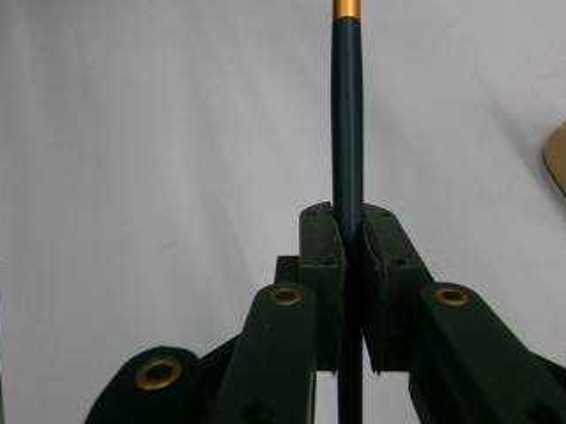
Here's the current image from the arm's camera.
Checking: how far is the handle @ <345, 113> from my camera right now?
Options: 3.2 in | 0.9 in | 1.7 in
3.2 in
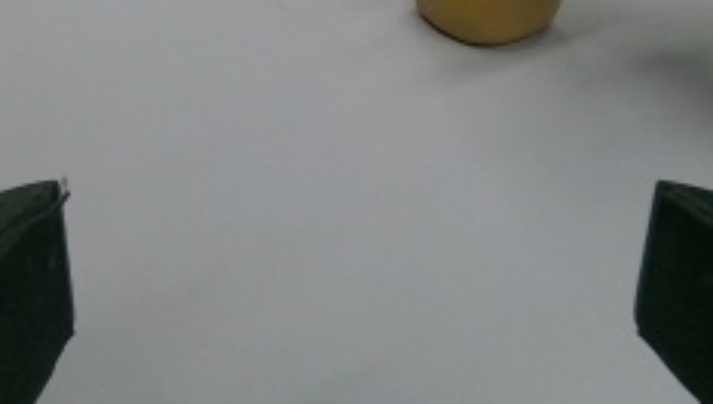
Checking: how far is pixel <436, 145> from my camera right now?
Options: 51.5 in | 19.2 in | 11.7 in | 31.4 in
11.7 in
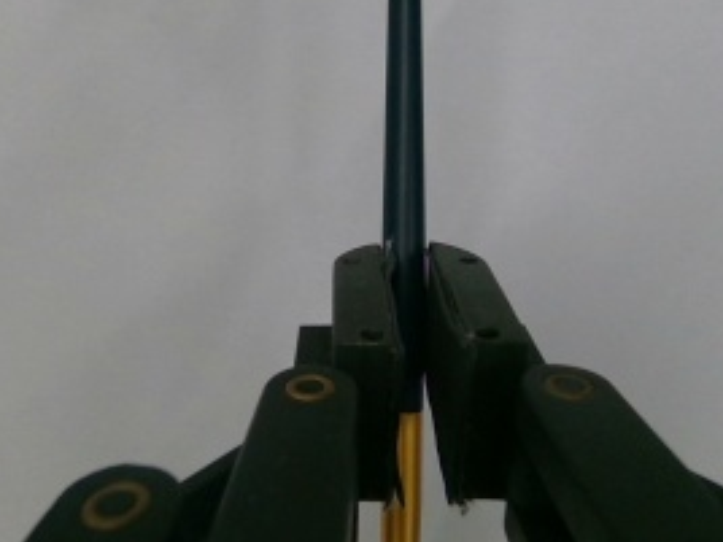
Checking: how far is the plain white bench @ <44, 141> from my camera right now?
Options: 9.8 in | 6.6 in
6.6 in
